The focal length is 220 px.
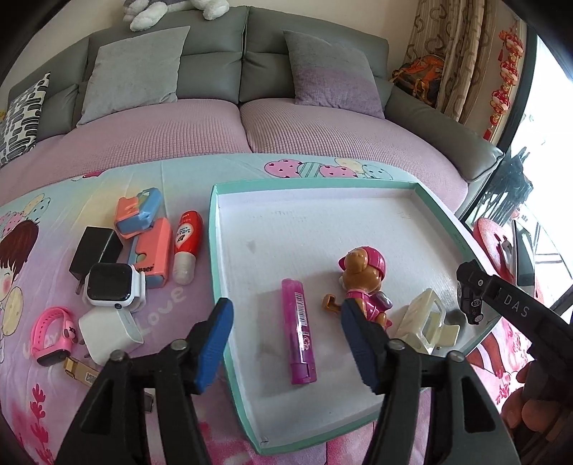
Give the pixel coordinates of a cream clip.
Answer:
(426, 322)

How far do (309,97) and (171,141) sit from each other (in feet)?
1.702

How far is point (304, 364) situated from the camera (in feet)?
0.439

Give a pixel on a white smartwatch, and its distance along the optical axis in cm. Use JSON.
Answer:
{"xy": [111, 286], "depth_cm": 11.6}

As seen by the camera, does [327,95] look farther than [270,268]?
Yes

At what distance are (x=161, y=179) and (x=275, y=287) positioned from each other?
21.7 centimetres

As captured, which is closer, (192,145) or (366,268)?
(366,268)

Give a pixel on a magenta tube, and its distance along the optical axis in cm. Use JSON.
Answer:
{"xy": [298, 331], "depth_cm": 14.7}

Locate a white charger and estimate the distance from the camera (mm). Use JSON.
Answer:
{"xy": [107, 333], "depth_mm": 108}

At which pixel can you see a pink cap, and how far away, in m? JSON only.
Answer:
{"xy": [376, 261], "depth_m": 0.162}

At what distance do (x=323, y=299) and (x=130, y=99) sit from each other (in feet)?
2.690

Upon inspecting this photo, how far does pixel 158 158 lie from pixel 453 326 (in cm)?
47.9

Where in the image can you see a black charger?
(95, 249)

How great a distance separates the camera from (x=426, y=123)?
71.8 centimetres

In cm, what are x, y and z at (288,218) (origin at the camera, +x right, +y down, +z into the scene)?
(0.3, -3.0, 23.4)

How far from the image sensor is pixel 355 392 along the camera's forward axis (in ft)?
0.427

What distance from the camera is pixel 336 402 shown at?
0.125 meters

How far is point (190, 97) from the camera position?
632mm

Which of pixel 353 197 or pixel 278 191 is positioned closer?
pixel 278 191

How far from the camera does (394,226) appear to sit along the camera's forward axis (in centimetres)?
25.2

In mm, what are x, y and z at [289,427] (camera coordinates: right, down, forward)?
(3, 122, 111)

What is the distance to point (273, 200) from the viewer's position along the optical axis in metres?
0.241

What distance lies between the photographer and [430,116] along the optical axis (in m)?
0.716
